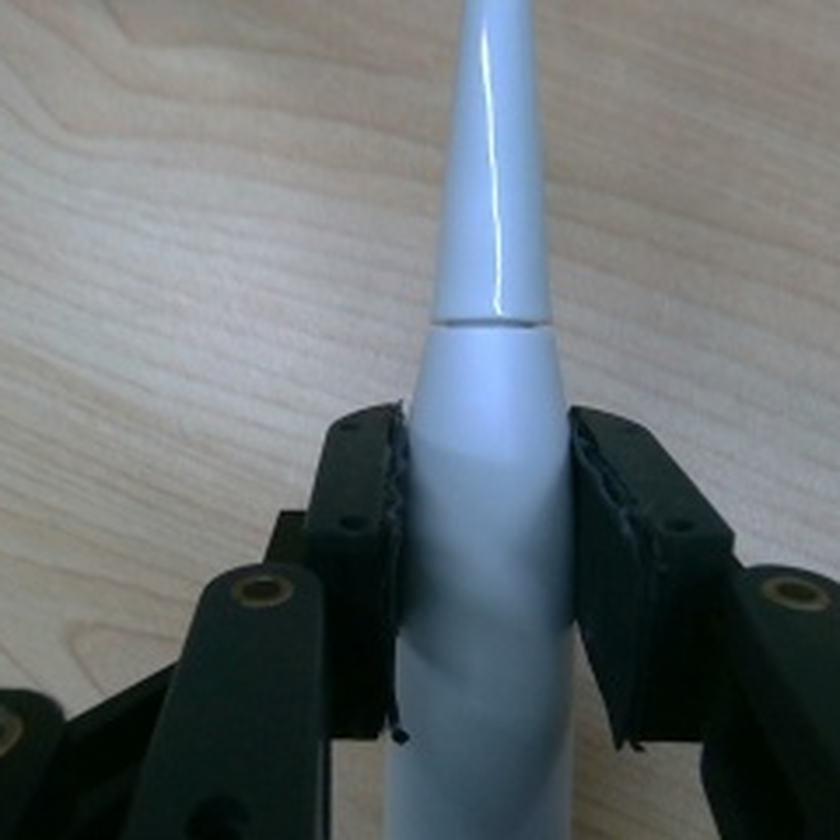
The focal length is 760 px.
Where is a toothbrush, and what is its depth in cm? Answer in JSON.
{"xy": [481, 768], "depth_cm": 8.9}
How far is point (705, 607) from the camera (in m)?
0.07
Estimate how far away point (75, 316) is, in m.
0.16
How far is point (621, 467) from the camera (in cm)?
8.5
